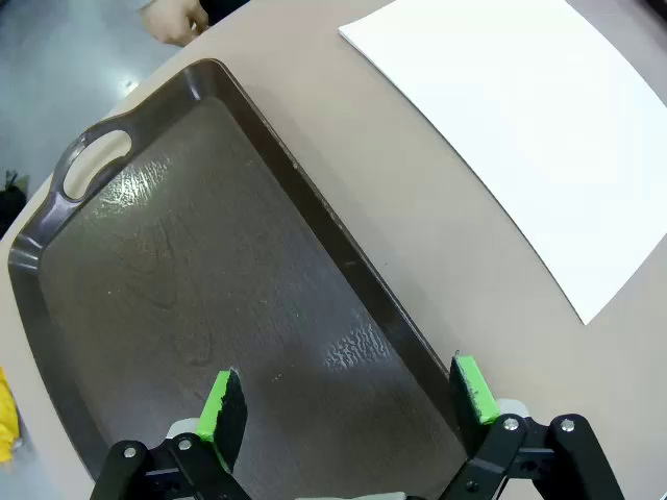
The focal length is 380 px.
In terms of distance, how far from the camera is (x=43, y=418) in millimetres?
267

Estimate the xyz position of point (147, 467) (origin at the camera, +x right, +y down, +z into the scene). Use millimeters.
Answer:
(-51, 53, 81)

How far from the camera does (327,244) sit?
246 mm

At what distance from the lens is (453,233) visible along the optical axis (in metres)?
0.24

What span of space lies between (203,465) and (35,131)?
1901mm

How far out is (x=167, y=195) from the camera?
0.887ft

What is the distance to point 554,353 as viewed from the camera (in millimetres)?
224

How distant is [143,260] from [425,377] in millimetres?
224

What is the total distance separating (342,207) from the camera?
0.836 feet

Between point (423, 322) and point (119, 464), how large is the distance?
19.8cm

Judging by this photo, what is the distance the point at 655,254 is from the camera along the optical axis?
0.22 metres

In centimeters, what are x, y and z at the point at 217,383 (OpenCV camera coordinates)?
(-4.2, 4.0, 12.1)

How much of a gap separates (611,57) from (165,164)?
409 millimetres

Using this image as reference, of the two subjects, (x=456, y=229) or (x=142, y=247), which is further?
(x=142, y=247)

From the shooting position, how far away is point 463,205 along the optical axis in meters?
0.24

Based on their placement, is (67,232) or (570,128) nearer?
(570,128)

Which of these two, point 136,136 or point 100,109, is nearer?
point 136,136

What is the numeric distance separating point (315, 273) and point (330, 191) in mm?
58

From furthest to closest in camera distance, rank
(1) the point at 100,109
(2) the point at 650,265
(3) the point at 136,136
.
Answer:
(1) the point at 100,109, (3) the point at 136,136, (2) the point at 650,265

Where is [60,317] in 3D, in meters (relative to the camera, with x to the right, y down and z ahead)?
(-0.252, 0.046, 0.272)

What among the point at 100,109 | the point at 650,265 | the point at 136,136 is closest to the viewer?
the point at 650,265

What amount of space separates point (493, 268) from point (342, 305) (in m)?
0.10

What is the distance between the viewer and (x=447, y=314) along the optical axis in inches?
9.34
